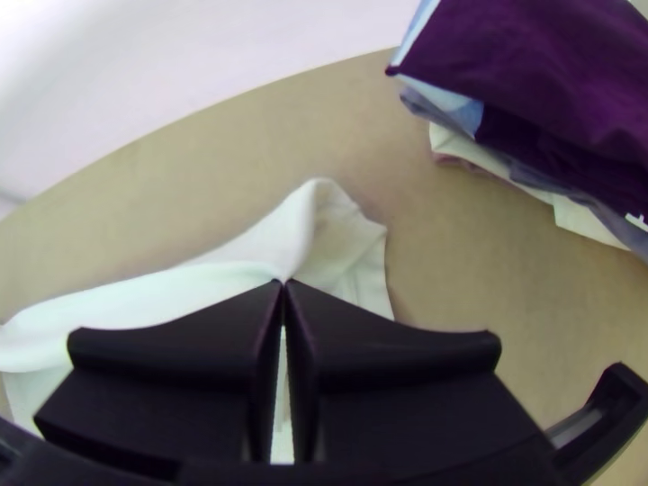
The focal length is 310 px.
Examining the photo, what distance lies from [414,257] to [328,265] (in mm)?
62

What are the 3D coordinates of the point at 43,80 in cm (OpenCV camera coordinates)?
(-33.4, -18.7, 21.5)

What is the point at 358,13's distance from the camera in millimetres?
281

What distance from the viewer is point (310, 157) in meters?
0.242

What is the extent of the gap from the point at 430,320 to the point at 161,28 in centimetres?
36.8

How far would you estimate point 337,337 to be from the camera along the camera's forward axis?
54 mm

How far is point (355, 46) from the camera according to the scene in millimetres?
321

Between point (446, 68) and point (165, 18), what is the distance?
0.280 m

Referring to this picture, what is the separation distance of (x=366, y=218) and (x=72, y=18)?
34.9cm

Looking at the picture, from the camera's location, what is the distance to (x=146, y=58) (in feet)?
0.857

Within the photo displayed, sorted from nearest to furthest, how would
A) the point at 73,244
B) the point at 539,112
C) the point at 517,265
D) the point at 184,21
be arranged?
the point at 539,112, the point at 517,265, the point at 184,21, the point at 73,244

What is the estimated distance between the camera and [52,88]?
0.767 ft

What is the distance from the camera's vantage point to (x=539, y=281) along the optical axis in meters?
0.190

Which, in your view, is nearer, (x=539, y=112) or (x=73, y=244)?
(x=539, y=112)

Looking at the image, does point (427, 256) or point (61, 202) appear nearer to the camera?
point (427, 256)

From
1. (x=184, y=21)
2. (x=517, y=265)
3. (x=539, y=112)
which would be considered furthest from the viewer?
(x=184, y=21)

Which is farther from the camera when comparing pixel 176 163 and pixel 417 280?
pixel 176 163

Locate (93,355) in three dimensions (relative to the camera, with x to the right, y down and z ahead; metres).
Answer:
(-0.034, 0.018, 0.035)

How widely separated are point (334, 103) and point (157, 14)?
20.9 centimetres

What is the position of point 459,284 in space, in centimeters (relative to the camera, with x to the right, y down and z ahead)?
(9.6, 3.1, 20.3)

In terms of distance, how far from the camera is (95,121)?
1.050 feet

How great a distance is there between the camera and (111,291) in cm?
22.9

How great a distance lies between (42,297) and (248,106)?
360 mm
